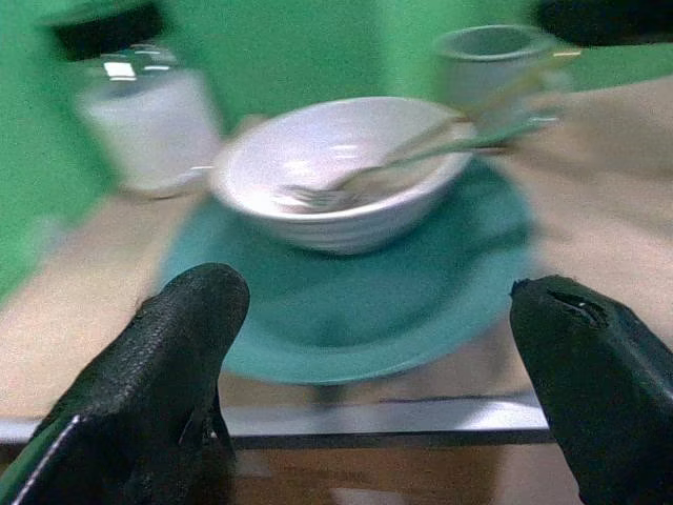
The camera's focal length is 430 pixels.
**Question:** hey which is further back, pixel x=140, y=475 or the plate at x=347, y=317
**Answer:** The plate at x=347, y=317.

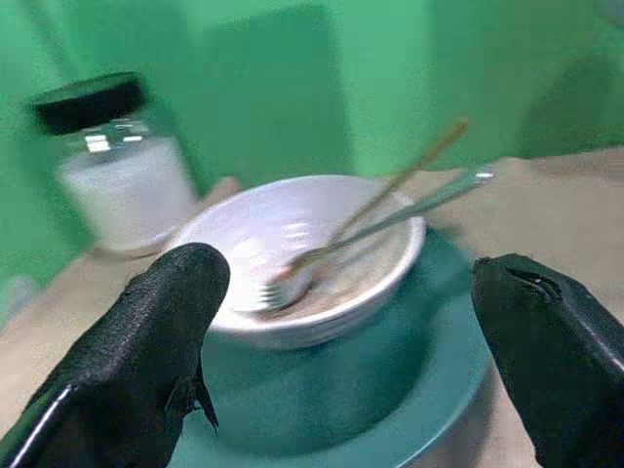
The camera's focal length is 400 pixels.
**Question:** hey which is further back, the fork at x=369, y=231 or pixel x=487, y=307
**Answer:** The fork at x=369, y=231.

